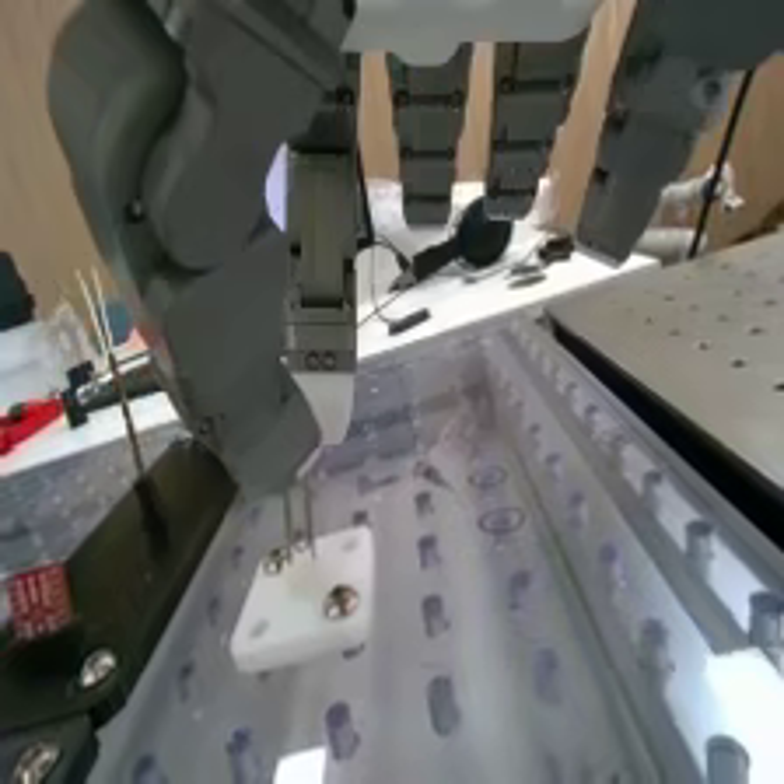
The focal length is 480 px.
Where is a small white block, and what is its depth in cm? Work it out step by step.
Location: (281, 621)
Edge pixels: (241, 617), (373, 584)
Span in the image = sqrt((373 - 241)**2 + (617 - 584)**2) = 136 px
True span ~ 4.1 cm
Distance = focal length * true span / span in the image = 480 * 4.1 / 136 = 14.5 cm
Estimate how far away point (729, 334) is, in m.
0.231
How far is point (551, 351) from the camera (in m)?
0.270
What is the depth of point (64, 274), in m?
2.636
